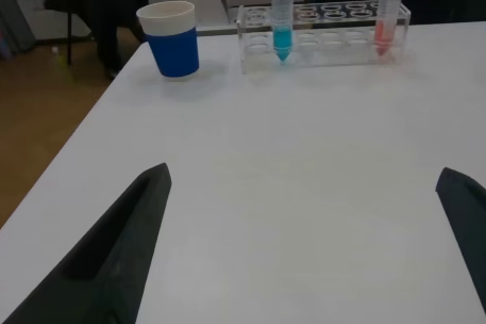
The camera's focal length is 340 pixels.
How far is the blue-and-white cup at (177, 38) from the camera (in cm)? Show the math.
Real span ≈ 6.4 cm
Endpoints: (148, 42), (195, 36)
Span in pixels = √((195 - 148)² + (42 - 36)²) = 47 px
Distance from the camera = focal length × real span / span in pixels = 340 × 6.4 / 47 = 46.3 cm
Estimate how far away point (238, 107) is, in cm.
43.9
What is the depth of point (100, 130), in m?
0.415
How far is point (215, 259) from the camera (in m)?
0.268
